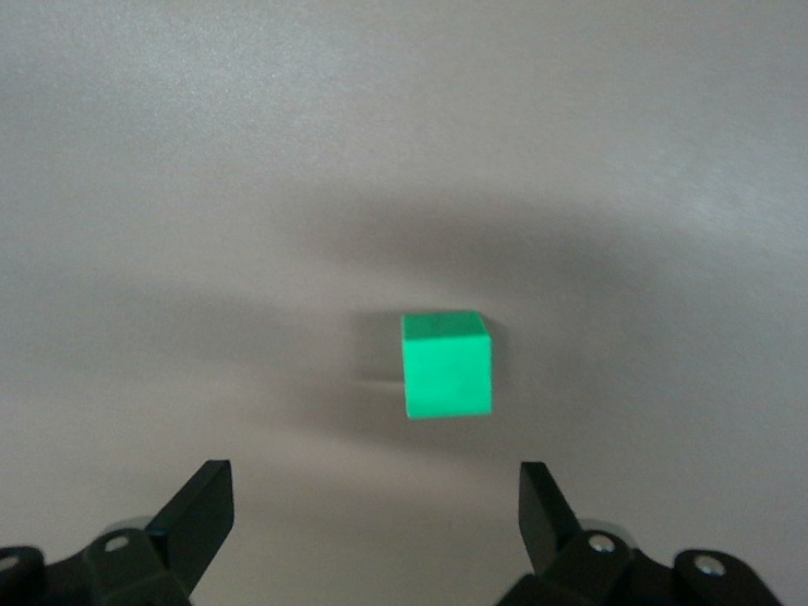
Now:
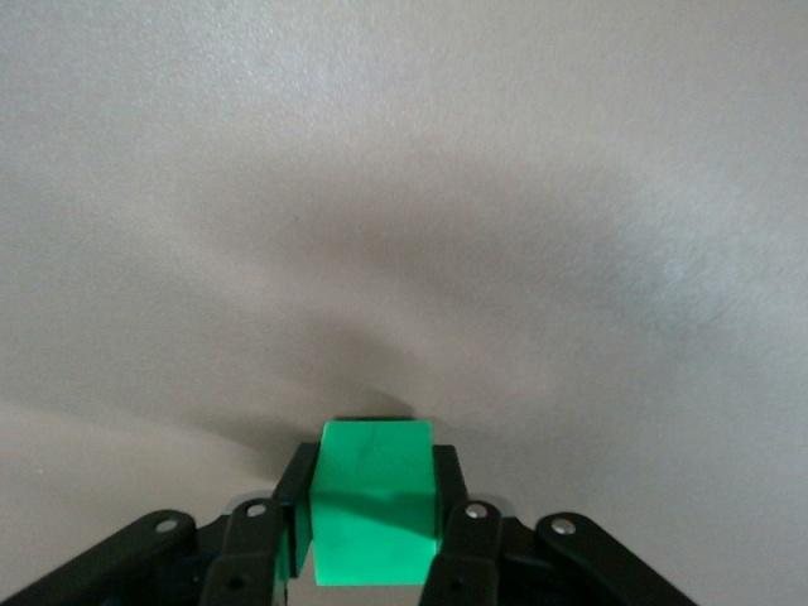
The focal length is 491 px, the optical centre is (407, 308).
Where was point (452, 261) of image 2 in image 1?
[488, 162]
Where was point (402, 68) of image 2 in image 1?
[427, 32]
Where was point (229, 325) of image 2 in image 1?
[337, 243]
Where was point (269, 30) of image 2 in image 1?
[335, 27]
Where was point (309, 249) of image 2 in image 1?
[386, 174]
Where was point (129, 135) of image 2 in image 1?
[252, 119]
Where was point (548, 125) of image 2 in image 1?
[536, 48]
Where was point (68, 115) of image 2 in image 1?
[212, 114]
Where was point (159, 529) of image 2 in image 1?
on the gripper
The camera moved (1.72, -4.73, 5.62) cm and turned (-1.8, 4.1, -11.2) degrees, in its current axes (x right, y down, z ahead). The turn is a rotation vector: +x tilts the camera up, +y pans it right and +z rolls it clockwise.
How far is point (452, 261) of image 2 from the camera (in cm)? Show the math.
Same point in image 1: (488, 162)
Lens distortion: small
With the camera's turn undone = (488, 162) rotated by (1.8, -4.1, 11.2) degrees = (481, 162)
Disparity in y = 162 - 261 = -99 px
Pixels from centre = 162 - 308 = -146 px
Depth = (focal length * move down - pixels from centre * move ahead) / disparity = (491 * (-4.73) - (-146) * 5.62) / (-99) = (-2322.43 - (-820.52)) / (-99) = -1501.91 / (-99) = 15.2 cm
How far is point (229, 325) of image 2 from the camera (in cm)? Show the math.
Same point in image 1: (337, 243)
Lens distortion: small
With the camera's turn undone = (337, 243) rotated by (1.8, -4.1, 11.2) degrees = (316, 210)
Disparity in y = 210 - 325 = -115 px
Pixels from centre = 210 - 308 = -98 px
Depth = (focal length * move down - pixels from centre * move ahead) / disparity = (491 * (-4.73) - (-98) * 5.62) / (-115) = (-2322.43 - (-550.76)) / (-115) = -1771.67 / (-115) = 15.4 cm
